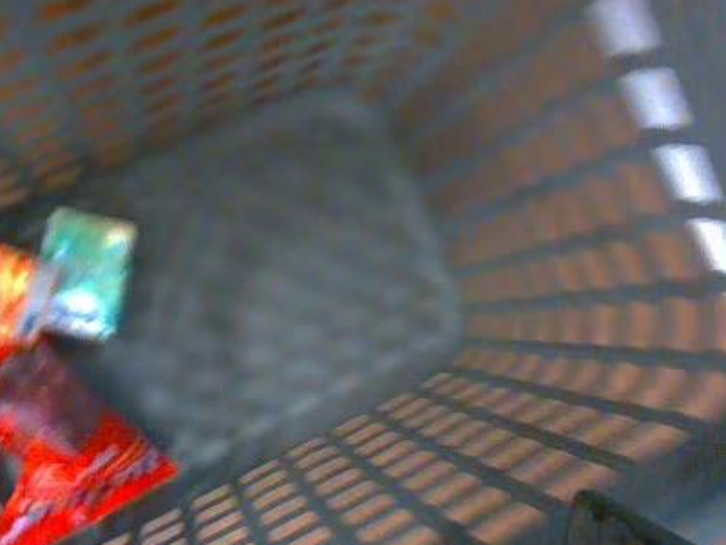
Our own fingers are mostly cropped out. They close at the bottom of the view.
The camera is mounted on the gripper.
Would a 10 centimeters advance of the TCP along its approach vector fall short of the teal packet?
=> yes
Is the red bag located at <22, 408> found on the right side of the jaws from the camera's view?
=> no
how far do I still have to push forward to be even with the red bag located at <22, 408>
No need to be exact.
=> 21 centimeters from the fingertips.
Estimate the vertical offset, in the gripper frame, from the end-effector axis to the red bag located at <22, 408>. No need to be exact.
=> Move 13 centimeters down.
